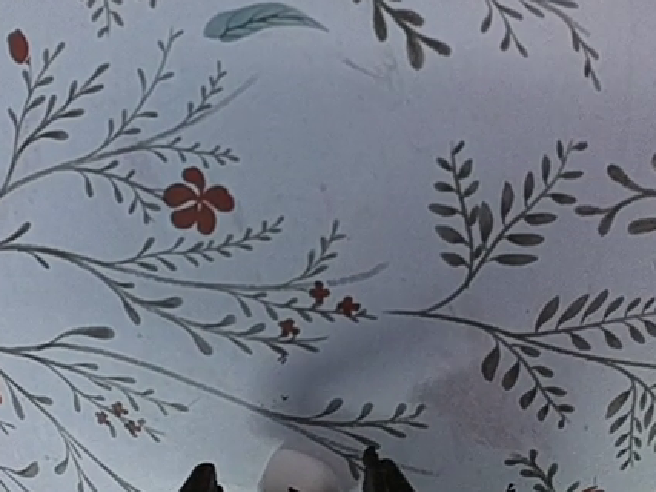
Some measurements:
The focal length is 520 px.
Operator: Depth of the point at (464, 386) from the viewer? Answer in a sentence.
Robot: The estimated depth of the point at (464, 386) from the camera is 10.3 cm.
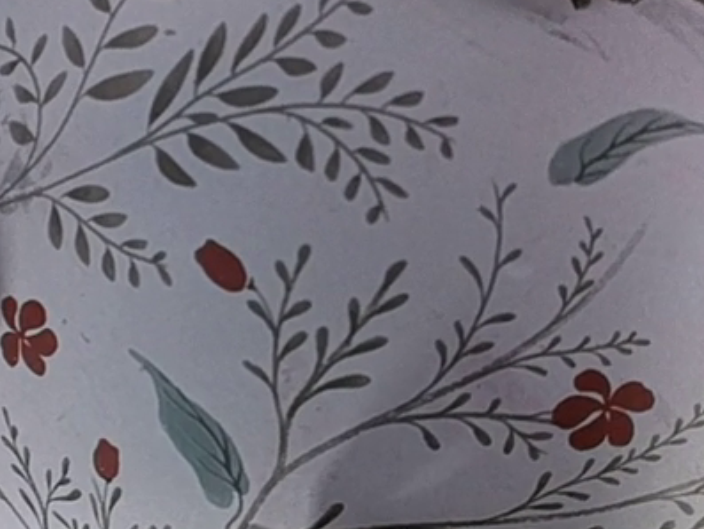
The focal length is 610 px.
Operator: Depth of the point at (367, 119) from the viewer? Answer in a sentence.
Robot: The estimated depth of the point at (367, 119) from the camera is 8.3 cm.
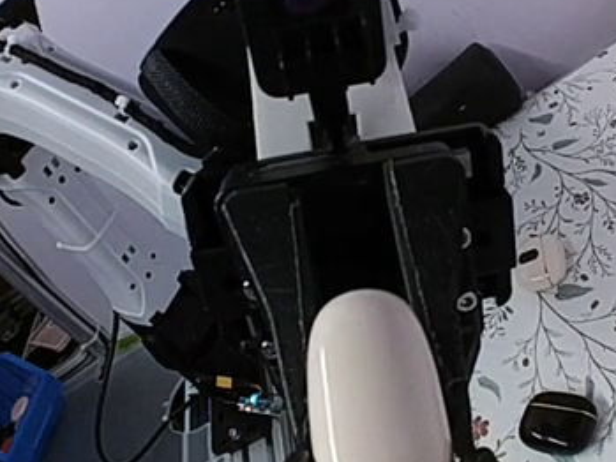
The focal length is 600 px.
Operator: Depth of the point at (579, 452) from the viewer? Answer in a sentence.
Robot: The estimated depth of the point at (579, 452) from the camera is 36.3 cm.
